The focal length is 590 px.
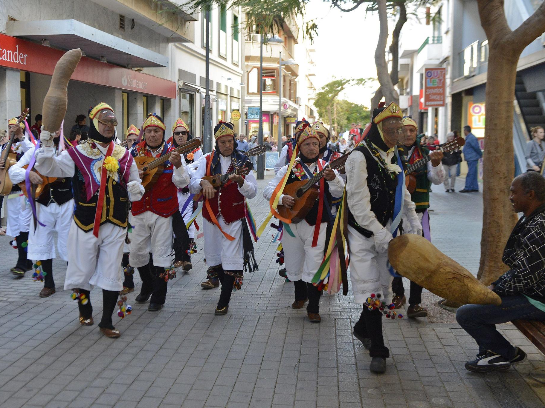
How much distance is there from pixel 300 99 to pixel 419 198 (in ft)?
241

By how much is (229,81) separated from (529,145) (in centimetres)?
2322

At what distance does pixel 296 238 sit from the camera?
244 inches

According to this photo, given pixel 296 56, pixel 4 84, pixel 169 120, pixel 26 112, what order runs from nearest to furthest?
pixel 26 112
pixel 4 84
pixel 169 120
pixel 296 56

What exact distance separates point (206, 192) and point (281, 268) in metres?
2.65

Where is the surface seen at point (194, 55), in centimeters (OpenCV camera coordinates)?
(-358, -683, 2722)

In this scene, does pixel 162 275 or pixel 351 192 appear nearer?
pixel 351 192

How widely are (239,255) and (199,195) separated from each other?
873 mm

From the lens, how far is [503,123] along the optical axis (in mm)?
6177

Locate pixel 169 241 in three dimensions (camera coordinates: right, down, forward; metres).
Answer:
(-1.12, 0.41, 6.45)

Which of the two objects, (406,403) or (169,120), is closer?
(406,403)

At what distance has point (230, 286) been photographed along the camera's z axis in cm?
633

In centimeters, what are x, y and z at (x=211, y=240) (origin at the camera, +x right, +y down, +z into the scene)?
(-67, 40, 649)

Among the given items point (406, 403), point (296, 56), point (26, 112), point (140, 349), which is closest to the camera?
point (406, 403)

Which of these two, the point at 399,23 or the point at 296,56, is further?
the point at 296,56

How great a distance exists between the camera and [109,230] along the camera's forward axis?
548 centimetres

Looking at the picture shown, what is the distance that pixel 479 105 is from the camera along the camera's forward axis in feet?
80.9

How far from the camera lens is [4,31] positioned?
12.4 m

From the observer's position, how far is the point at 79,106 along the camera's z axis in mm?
18479

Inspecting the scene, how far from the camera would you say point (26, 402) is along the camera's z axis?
4118 millimetres

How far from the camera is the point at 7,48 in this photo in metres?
12.3

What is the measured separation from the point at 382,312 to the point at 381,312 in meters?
0.09

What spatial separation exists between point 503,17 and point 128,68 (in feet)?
50.1
